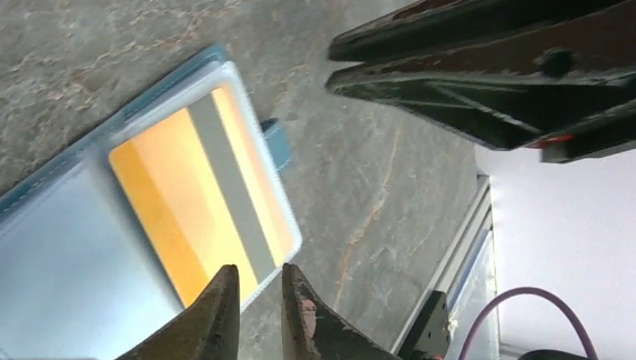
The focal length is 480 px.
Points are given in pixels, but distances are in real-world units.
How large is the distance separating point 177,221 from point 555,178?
0.522 meters

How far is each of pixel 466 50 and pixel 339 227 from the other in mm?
159

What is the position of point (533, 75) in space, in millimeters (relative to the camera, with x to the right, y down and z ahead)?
(63, -31, 153)

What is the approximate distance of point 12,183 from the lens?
5.24 inches

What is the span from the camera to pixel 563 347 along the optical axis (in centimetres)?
66.7

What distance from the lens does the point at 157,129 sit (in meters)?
0.162

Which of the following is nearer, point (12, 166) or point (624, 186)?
point (12, 166)

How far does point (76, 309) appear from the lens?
13.7 centimetres

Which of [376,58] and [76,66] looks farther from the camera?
[376,58]

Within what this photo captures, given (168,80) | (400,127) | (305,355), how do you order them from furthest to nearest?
(400,127) → (168,80) → (305,355)

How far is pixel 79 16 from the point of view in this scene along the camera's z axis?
151 millimetres

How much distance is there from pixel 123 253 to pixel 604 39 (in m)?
0.154

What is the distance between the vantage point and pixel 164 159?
165 mm

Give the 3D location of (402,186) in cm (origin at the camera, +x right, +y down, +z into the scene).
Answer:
(6.5, 0.5, 38.6)

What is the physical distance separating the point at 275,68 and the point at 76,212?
0.134 metres

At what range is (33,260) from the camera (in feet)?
0.415

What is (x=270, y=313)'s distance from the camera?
24.3cm

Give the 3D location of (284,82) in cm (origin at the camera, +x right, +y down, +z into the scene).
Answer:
(-1.8, -4.9, 24.9)

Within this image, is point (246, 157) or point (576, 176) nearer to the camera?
point (246, 157)

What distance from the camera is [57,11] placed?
0.475 feet

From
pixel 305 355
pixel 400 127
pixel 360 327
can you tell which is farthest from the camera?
pixel 400 127

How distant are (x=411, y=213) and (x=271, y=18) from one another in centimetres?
22.1

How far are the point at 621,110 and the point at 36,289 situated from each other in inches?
7.35
